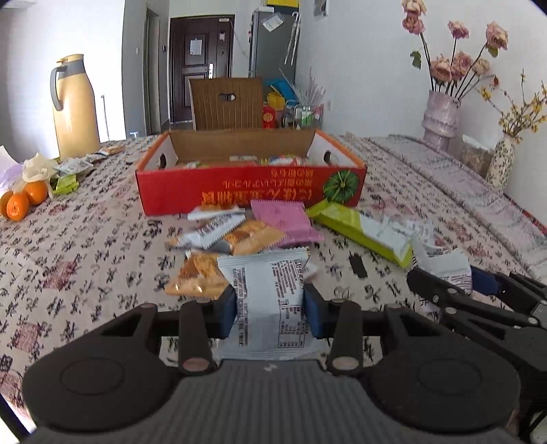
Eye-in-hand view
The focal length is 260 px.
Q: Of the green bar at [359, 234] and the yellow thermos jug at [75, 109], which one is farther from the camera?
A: the yellow thermos jug
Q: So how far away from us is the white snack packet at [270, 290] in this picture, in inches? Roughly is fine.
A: approximately 5 in
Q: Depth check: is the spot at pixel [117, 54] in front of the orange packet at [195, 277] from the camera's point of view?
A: no
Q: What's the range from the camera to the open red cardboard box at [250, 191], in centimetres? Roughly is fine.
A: approximately 34 cm
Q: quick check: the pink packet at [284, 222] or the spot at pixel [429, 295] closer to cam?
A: the spot at pixel [429, 295]
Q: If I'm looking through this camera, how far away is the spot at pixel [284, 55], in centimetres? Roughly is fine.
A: approximately 262 cm
